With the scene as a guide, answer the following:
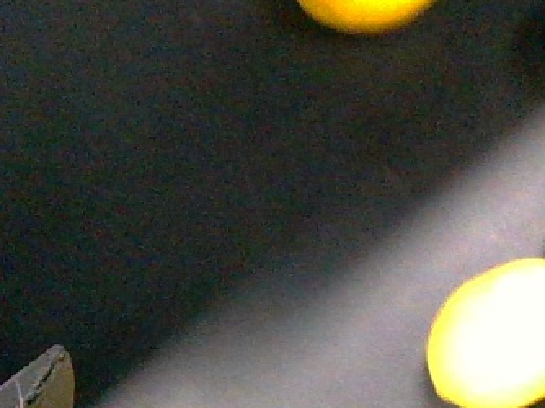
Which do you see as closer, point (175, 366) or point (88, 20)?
point (175, 366)

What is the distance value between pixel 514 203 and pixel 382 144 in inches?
3.30

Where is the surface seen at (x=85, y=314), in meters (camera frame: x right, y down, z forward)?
(-0.111, 0.066, 0.386)

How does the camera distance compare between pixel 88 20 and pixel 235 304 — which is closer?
pixel 235 304

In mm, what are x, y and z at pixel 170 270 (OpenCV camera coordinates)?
(-60, 39, 386)

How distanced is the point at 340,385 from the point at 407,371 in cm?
3.6

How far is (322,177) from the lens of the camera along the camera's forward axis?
0.391 m

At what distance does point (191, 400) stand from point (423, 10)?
28.2 cm

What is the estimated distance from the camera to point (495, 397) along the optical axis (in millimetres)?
288

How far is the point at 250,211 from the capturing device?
0.391m

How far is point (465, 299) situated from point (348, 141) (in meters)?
0.133

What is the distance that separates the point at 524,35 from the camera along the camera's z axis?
405 mm

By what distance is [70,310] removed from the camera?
38.8 cm

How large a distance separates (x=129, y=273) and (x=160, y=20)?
18.4cm

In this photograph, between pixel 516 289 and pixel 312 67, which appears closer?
pixel 516 289

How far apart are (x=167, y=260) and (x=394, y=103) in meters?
0.168

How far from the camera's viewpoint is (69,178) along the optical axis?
1.398ft

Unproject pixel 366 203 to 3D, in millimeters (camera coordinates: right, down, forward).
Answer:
(55, 0, 381)

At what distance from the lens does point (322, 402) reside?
0.340m

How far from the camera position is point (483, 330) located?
29.0cm

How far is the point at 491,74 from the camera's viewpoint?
1.307ft
